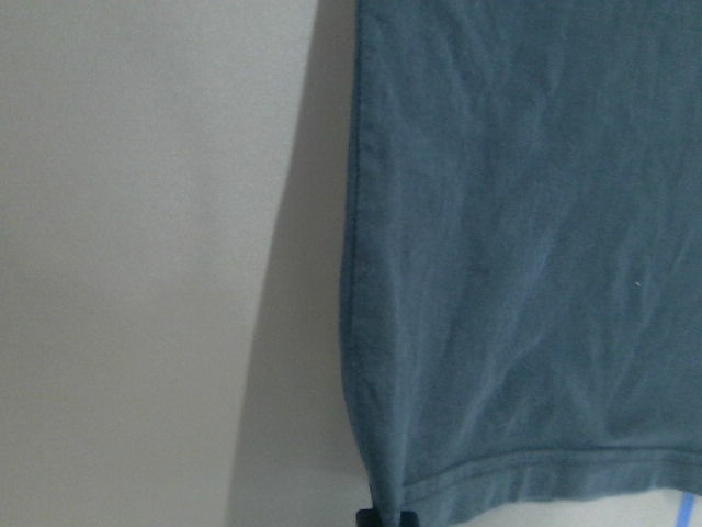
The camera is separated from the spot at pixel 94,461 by 15.0 cm.
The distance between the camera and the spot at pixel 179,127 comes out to 15.4 cm.
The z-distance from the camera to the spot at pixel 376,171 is 17.4 cm.
